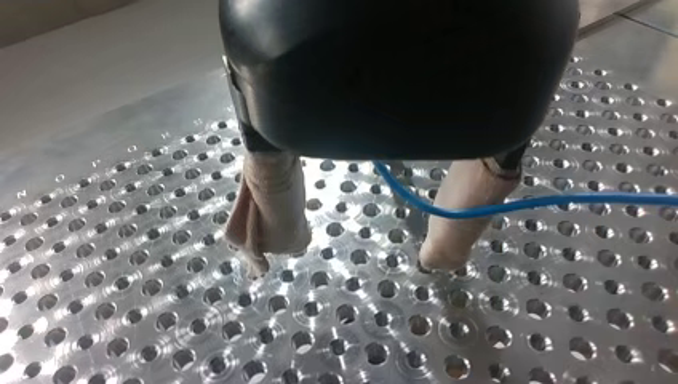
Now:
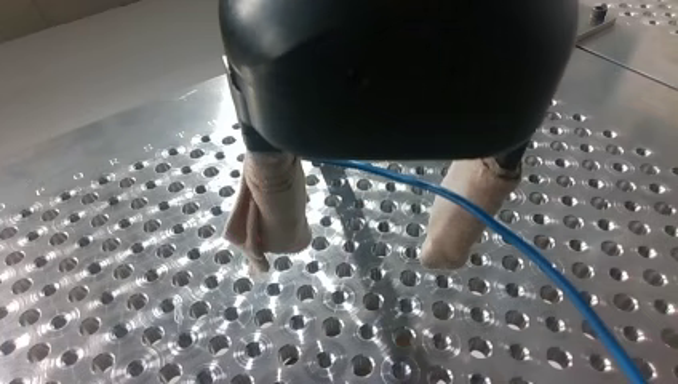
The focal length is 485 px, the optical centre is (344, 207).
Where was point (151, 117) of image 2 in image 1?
[168, 104]
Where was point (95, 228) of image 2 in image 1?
[112, 213]
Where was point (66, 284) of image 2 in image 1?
[83, 269]
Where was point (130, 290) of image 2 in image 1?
[145, 275]
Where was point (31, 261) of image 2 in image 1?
[49, 247]
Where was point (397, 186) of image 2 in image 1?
[414, 171]
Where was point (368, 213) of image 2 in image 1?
[385, 199]
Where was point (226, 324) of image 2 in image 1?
[240, 309]
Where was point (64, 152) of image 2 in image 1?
[84, 140]
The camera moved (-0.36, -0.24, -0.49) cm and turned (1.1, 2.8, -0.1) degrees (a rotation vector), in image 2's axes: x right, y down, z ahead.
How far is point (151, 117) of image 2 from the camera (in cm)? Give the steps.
Match in image 1: (168, 104)
Lens distortion: small
Without the rotation = (168, 104) rotated by (-1.1, -2.8, 0.1) degrees = (142, 111)
Shift in x = 142 - 151 = -9 px, too small to triangulate
Estimated depth ≈ 30.5 cm
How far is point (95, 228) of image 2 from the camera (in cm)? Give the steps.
Match in image 1: (112, 213)
Lens distortion: small
Without the rotation = (112, 213) rotated by (-1.1, -2.8, 0.1) degrees = (82, 222)
Shift in x = 82 - 95 = -13 px
Pixels from centre = 82 - 344 = -262 px
Depth = (focal length × move right - pixels from centre × move ahead) / shift = (485 × (-0.36) - (-262) × (-0.49)) / (-13) = (-174.6 - 128.38) / (-13) = -302.98 / (-13) = 23.3 cm
